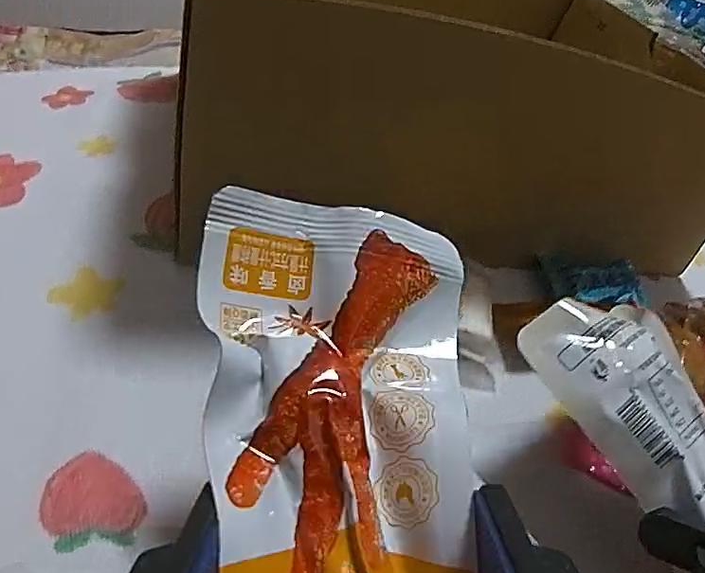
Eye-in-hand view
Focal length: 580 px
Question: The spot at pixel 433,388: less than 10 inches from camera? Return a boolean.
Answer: True

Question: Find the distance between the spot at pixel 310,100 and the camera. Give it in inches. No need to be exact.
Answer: Roughly 8 inches.

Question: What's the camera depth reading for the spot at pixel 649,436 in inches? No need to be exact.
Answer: Roughly 6 inches.

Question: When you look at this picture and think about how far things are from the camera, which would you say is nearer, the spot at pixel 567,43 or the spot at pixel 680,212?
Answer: The spot at pixel 680,212.

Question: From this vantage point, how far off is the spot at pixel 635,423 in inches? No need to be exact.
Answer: Roughly 6 inches.

